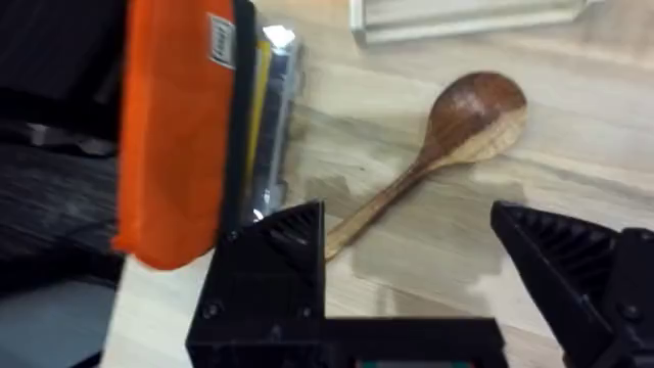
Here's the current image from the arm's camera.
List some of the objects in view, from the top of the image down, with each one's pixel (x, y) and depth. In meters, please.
- clear plastic case: [278, 72]; 0.320 m
- orange pencil case: [179, 85]; 0.245 m
- wooden spoon: [478, 117]; 0.308 m

